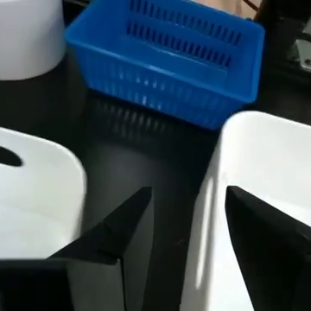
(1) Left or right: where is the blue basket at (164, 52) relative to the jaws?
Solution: left
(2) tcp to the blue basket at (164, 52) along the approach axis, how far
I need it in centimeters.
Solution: 23.4
